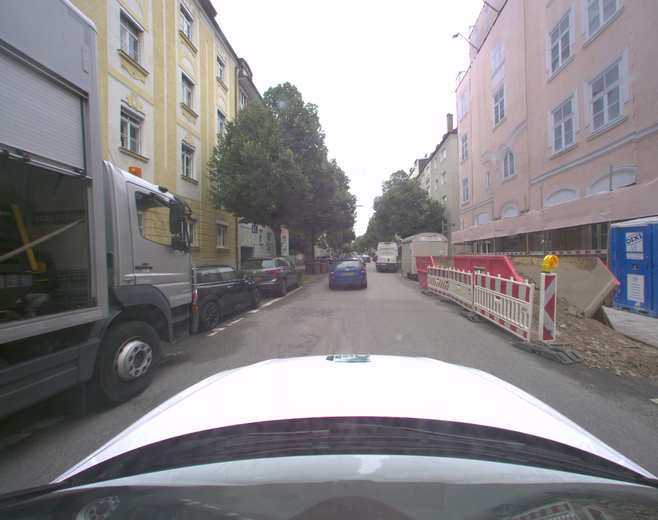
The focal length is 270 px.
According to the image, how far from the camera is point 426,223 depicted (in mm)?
30076

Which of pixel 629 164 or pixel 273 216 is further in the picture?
pixel 273 216

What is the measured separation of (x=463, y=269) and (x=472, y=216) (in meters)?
14.5

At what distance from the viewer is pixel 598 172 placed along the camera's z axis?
901 centimetres

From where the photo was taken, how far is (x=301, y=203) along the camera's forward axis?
16.5 m

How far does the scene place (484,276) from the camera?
5.92 meters

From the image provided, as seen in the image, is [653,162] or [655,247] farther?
[653,162]

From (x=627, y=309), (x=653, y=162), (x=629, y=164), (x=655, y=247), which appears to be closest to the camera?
(x=655, y=247)

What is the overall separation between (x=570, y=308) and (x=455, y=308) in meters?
2.59

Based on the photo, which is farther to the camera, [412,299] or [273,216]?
[273,216]

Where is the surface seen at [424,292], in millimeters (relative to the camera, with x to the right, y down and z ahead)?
(3786, 1282, 10583)

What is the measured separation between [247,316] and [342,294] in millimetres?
4425

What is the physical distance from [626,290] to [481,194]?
1335cm

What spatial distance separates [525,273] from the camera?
7.30 metres

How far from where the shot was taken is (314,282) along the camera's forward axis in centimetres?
1560

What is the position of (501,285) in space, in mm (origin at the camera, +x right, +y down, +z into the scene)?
(3426, 496, 5192)

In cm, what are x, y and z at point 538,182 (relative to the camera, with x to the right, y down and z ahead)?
(1002, -367, 1227)

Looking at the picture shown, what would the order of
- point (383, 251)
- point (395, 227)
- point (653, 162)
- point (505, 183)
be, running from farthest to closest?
1. point (395, 227)
2. point (383, 251)
3. point (505, 183)
4. point (653, 162)

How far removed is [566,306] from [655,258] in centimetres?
256

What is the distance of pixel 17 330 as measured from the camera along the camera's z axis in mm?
2071

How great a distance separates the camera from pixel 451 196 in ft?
92.3

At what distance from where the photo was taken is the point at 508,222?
1367 cm

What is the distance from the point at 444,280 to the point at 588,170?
699 centimetres
